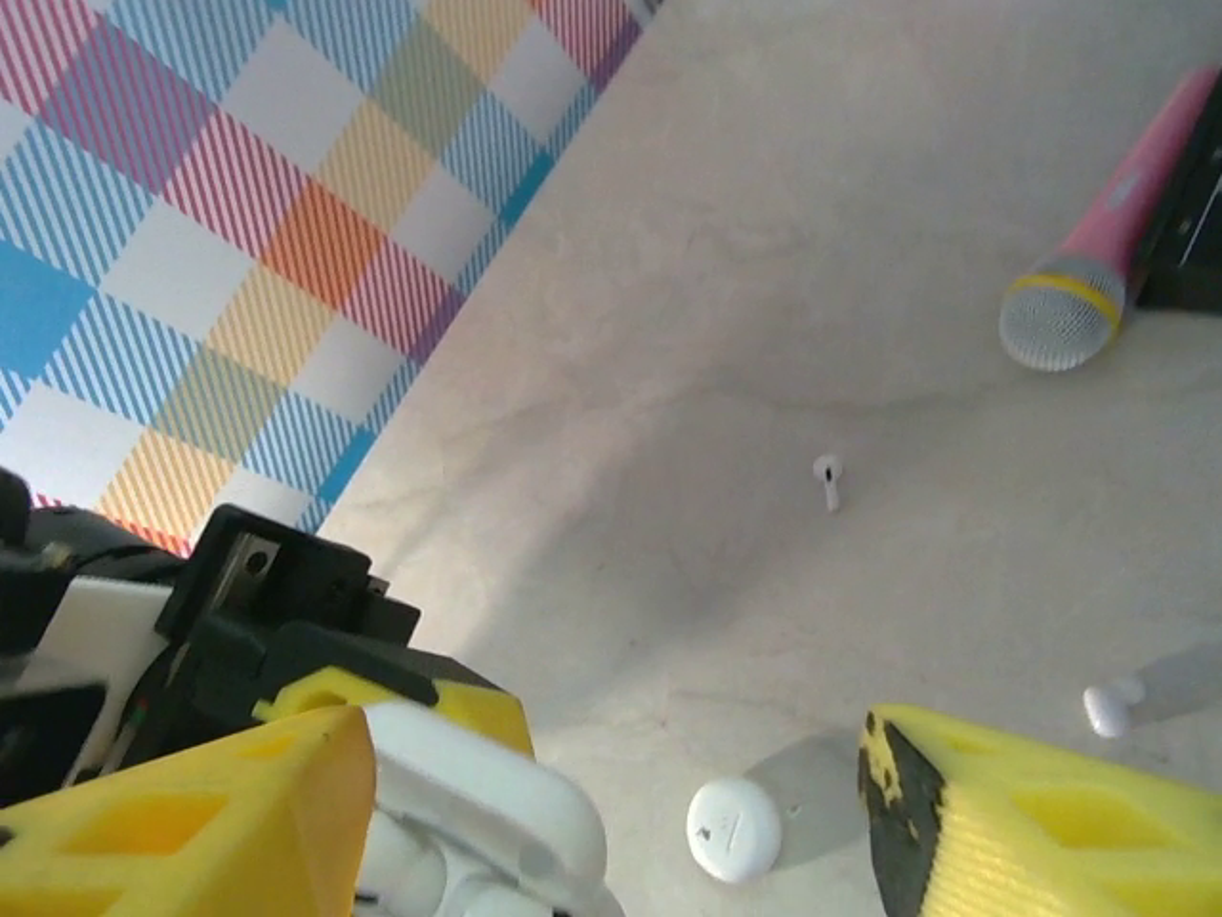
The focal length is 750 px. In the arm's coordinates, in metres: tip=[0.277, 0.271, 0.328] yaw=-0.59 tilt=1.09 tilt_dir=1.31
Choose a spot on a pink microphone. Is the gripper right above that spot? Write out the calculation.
Pink microphone: at (1062, 314)
Spot straight below the gripper: (1003, 856)
Gap right in the image ≈ 0.091 m
Gap up in the image ≈ 0.223 m
Image right, in the arm's axes = (cos(yaw), sin(yaw)) = (cos(-0.59), sin(-0.59)) = (0.831, -0.556)
Image up, in the arm's axes = (-sin(yaw), cos(yaw)) = (0.556, 0.831)
Move = gap right · image right + gap up · image up = 0.091 · (0.831, -0.556) + 0.223 · (0.556, 0.831) = (0.200, 0.135) m
Goal = tip + move = (0.277, 0.271) + (0.200, 0.135) = (0.477, 0.406) m
Length of the move = √(0.200² + 0.135²) = 0.241 m
Lined up (within 0.02 m)? 0.241 ≥ 0.02, so no
